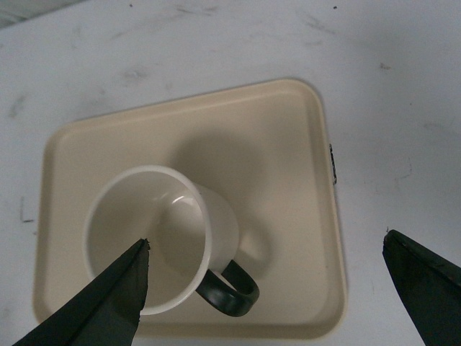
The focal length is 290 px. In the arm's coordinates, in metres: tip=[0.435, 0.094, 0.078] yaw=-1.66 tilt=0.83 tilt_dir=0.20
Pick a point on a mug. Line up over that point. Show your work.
Mug: pixel (155, 233)
Where the gripper would land: (292, 248)
Offset right in the image ~ -0.127 m
Offset up in the image ~ 0.011 m
Image right, in the arm's axes = (cos(yaw), sin(yaw)) = (cos(-1.66), sin(-1.66)) = (-0.089, -0.996)
Image up, in the arm's axes = (-sin(yaw), cos(yaw)) = (0.996, -0.089)
Move = offset right * image right + offset up * image up = -0.127 * (-0.089, -0.996) + 0.011 * (0.996, -0.089) = (0.022, 0.126) m
Goal = tip + move = (0.435, 0.094) + (0.022, 0.126) = (0.457, 0.220) m
Distance to move = sqrt(0.022**2 + 0.126**2) = 0.128 m
Lined up before moving (within 0.02 m)? 0.128 >= 0.02, so no
